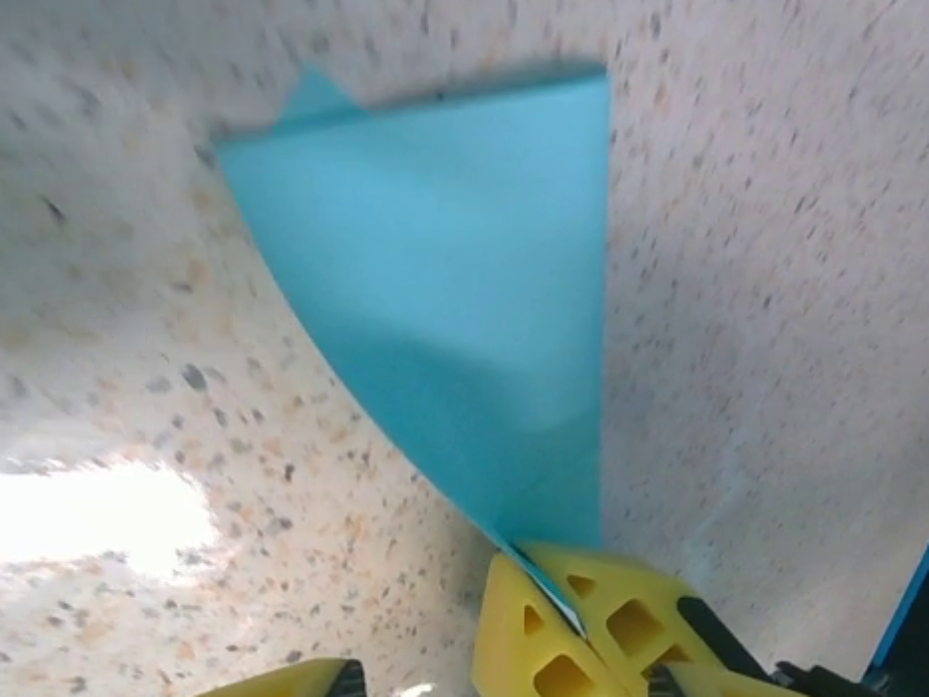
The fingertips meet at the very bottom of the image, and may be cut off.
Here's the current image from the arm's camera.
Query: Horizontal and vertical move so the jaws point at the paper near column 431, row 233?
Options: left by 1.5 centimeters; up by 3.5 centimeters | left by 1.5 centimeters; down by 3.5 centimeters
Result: left by 1.5 centimeters; up by 3.5 centimeters
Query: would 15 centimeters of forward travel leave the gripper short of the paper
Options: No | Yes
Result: No
